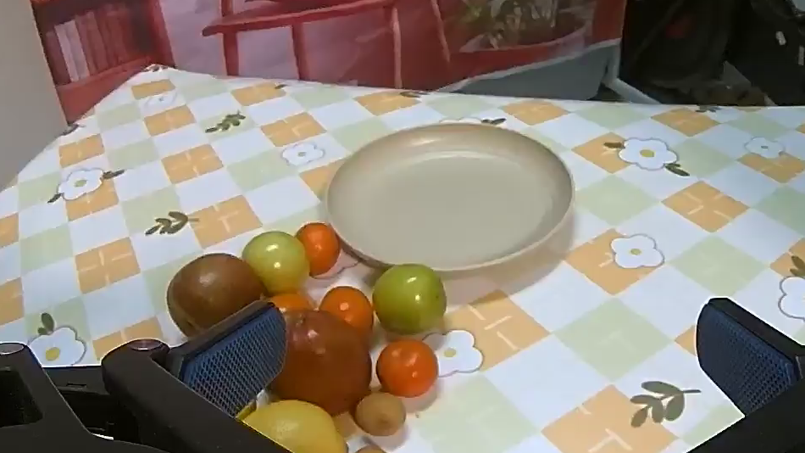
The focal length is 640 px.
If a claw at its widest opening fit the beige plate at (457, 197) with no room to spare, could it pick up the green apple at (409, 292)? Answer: Yes.
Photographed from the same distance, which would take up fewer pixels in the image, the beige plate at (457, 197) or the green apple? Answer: The green apple.
